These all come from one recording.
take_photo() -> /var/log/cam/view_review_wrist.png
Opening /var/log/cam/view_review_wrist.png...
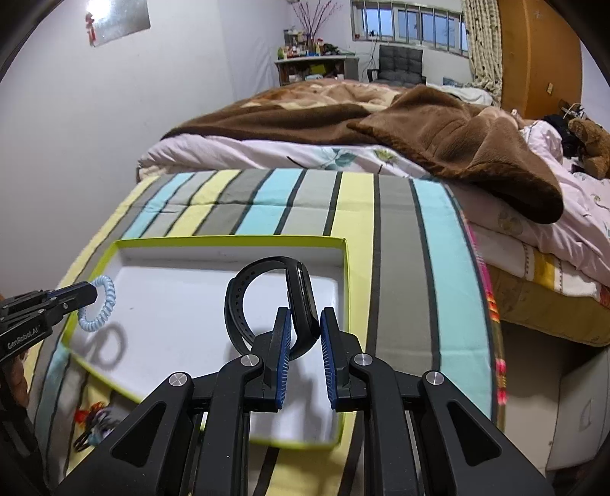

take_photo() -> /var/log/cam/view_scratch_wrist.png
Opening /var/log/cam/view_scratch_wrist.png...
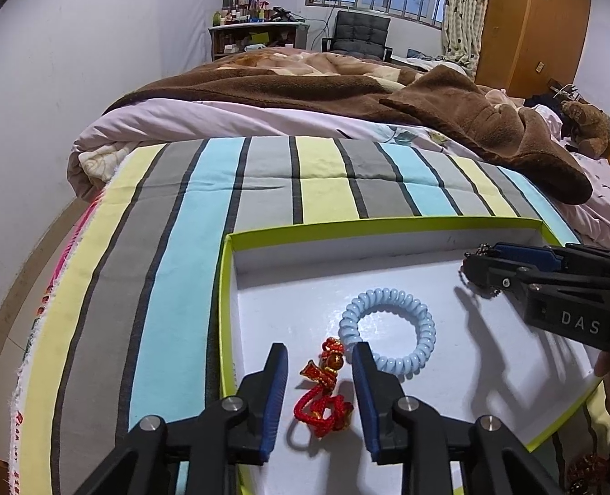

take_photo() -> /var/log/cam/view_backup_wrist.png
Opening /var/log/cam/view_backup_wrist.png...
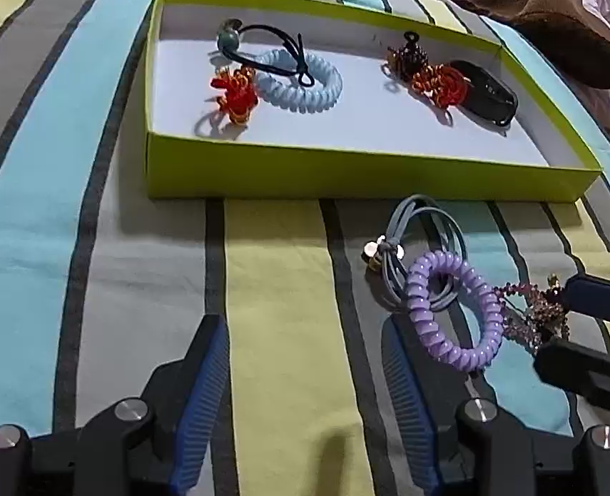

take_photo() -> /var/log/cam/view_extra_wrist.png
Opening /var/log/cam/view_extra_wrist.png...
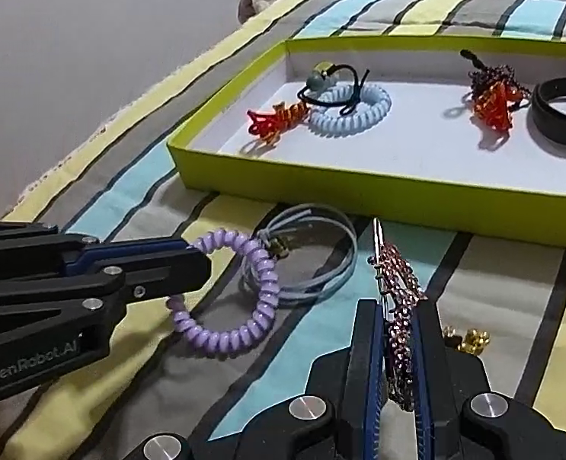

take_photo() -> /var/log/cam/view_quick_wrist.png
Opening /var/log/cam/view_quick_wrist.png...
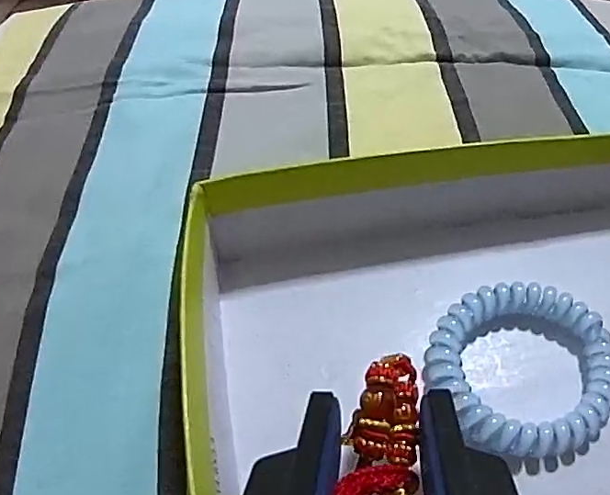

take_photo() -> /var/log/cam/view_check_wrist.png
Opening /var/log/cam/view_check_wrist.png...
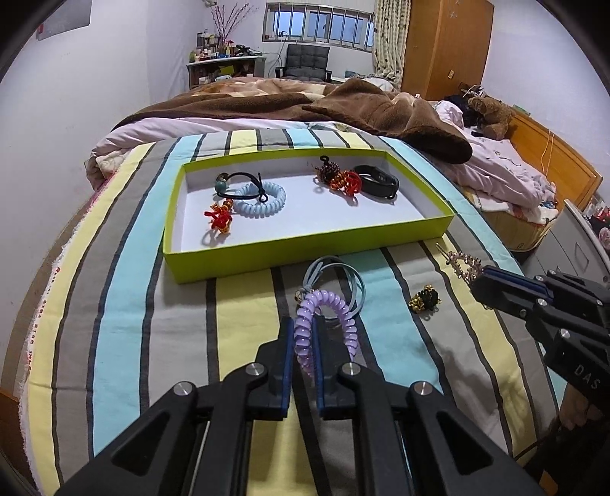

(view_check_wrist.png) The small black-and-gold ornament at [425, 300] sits 0.171 metres from the camera.
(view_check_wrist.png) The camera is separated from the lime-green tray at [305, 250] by 0.181 metres.
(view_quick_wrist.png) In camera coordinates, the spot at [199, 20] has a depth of 0.281 metres.
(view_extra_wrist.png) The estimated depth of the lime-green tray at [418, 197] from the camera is 0.205 metres.
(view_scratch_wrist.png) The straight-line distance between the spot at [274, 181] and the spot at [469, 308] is 0.189 metres.
